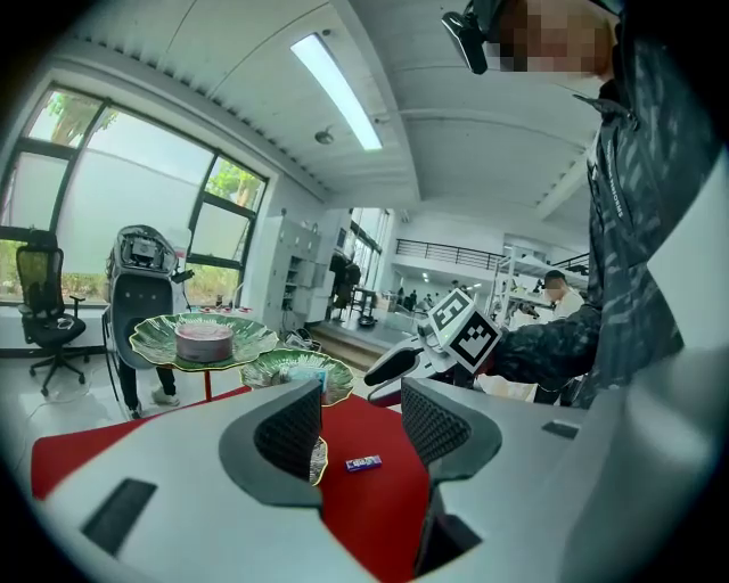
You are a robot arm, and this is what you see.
(1) Next: the point at (262, 253) or the point at (406, 188), which is closer to the camera?
Solution: The point at (262, 253) is nearer.
(2) Next: the point at (311, 218) or the point at (286, 279), which is closer to the camera?
Solution: The point at (286, 279) is nearer.
(3) Find the distance between the point at (256, 254) and the camera.
Solution: The camera is 2.33 metres from the point at (256, 254).
(4) Report the point-to-point distance between the point at (286, 279) and the point at (256, 254).
Solution: ~0.60 metres
(5) Give the depth of the point at (342, 343) relative to the camera.
Solution: The camera is 2.72 metres from the point at (342, 343).
(6) Estimate how far from the lens the point at (222, 240) is.
Solution: About 2.11 metres from the camera.
